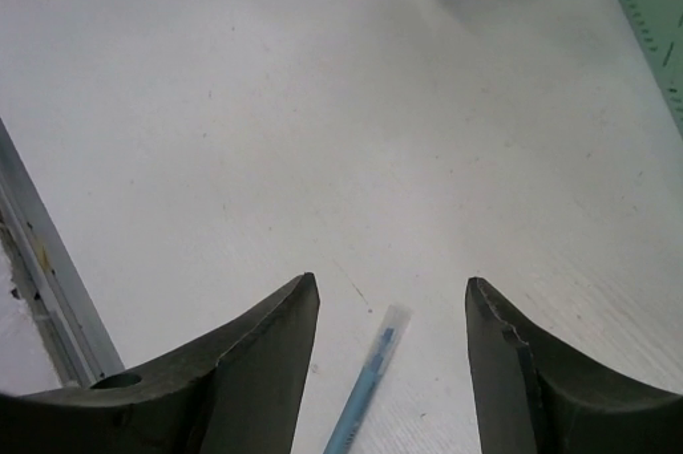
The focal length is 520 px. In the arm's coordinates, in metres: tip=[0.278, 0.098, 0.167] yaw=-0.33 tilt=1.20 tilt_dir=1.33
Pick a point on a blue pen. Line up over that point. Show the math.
Blue pen: pixel (395, 323)
Spot straight below the gripper: (463, 341)
Gap right in the image ≈ -0.040 m
Gap up in the image ≈ 0.011 m
Image right, in the arm's axes = (cos(yaw), sin(yaw)) = (cos(-0.33), sin(-0.33)) = (0.946, -0.324)
Image up, in the arm's axes = (-sin(yaw), cos(yaw)) = (0.324, 0.946)
Move = gap right × image right + gap up × image up = -0.040 × (0.946, -0.324) + 0.011 × (0.324, 0.946) = (-0.034, 0.023) m
New position = tip + move = (0.278, 0.098) + (-0.034, 0.023) = (0.244, 0.121) m
Length of the move = √((-0.034)² + 0.023²) = 0.041 m
Lined up before moving (within 0.02 m)? 0.041 ≥ 0.02, so no
